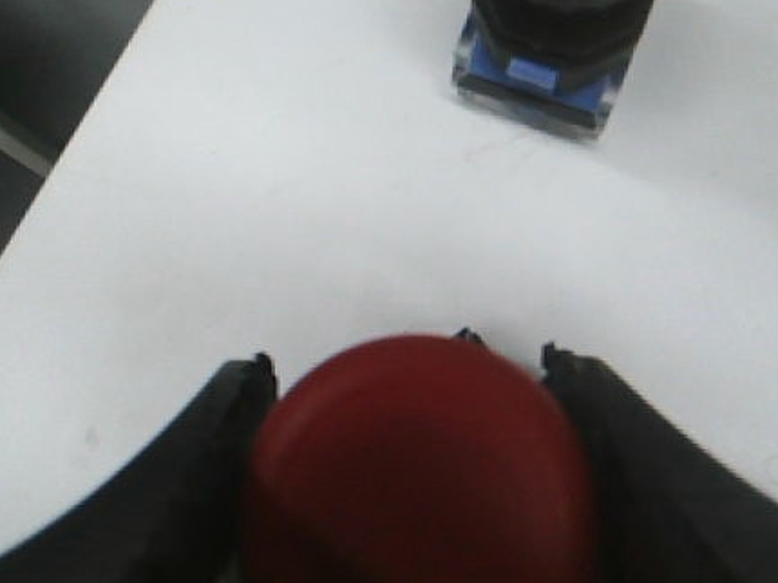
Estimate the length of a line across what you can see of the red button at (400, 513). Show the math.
Actual size: about 3.7 cm
Opposite edges: (243, 513), (594, 513)
Size in pixels = 594 - 243 = 351 px
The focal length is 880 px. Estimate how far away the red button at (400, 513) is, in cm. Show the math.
Depth = focal length * actual size / size in pixels = 880 * 3.7 / 351 = 9.3 cm
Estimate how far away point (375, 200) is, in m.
0.173
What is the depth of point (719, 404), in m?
0.161
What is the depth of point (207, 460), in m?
0.092
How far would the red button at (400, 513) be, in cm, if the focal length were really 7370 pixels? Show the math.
Depth = focal length * actual size / size in pixels = 7370 * 3.7 / 351 = 77.7 cm
